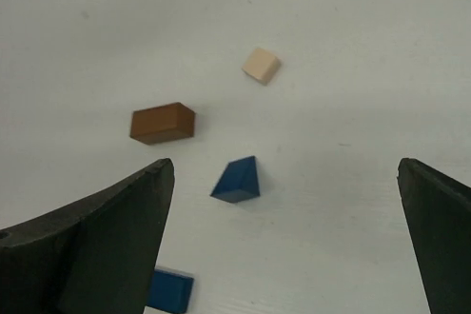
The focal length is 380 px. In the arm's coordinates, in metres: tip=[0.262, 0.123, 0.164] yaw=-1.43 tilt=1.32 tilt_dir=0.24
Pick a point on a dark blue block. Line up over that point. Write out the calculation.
Dark blue block: pixel (238, 185)
Where the gripper would land: (365, 221)
Gap right in the picture ~ -0.101 m
Gap up in the picture ~ 0.031 m
Picture right, in the arm's axes = (cos(yaw), sin(yaw)) = (cos(-1.43), sin(-1.43)) = (0.140, -0.990)
Picture up, in the arm's axes = (-sin(yaw), cos(yaw)) = (0.990, 0.140)
Move = gap right * picture right + gap up * picture up = -0.101 * (0.140, -0.990) + 0.031 * (0.990, 0.140) = (0.017, 0.104) m
New position = tip + move = (0.262, 0.123) + (0.017, 0.104) = (0.279, 0.227) m
Length of the move = sqrt(0.017**2 + 0.104**2) = 0.105 m
Lined up already (within 0.02 m)? 0.105 >= 0.02, so no
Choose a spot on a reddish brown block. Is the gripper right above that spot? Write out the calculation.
Reddish brown block: pixel (167, 123)
Where the gripper would land: (365, 221)
Gap right in the picture ~ -0.185 m
Gap up in the picture ~ 0.101 m
Picture right, in the arm's axes = (cos(yaw), sin(yaw)) = (cos(-1.43), sin(-1.43)) = (0.140, -0.990)
Picture up, in the arm's axes = (-sin(yaw), cos(yaw)) = (0.990, 0.140)
Move = gap right * picture right + gap up * picture up = -0.185 * (0.140, -0.990) + 0.101 * (0.990, 0.140) = (0.074, 0.197) m
New position = tip + move = (0.262, 0.123) + (0.074, 0.197) = (0.336, 0.320) m
Length of the move = sqrt(0.074**2 + 0.197**2) = 0.210 m
Lined up (within 0.02 m)? 0.210 >= 0.02, so no
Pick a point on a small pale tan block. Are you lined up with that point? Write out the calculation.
Small pale tan block: pixel (261, 66)
Where the gripper would land: (365, 221)
Gap right in the picture ~ -0.090 m
Gap up in the picture ~ 0.155 m
Picture right, in the arm's axes = (cos(yaw), sin(yaw)) = (cos(-1.43), sin(-1.43)) = (0.140, -0.990)
Picture up, in the arm's axes = (-sin(yaw), cos(yaw)) = (0.990, 0.140)
Move = gap right * picture right + gap up * picture up = -0.090 * (0.140, -0.990) + 0.155 * (0.990, 0.140) = (0.141, 0.111) m
New position = tip + move = (0.262, 0.123) + (0.141, 0.111) = (0.403, 0.234) m
Length of the move = sqrt(0.141**2 + 0.111**2) = 0.179 m
Lined up (within 0.02 m)? 0.179 >= 0.02, so no
